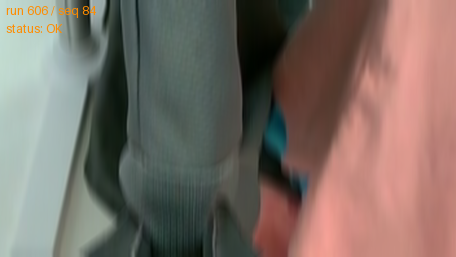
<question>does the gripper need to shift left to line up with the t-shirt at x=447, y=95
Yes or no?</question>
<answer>no</answer>
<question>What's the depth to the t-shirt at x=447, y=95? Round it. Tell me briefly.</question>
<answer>The estimated depth of the t-shirt at x=447, y=95 from the camera is 23 cm.</answer>
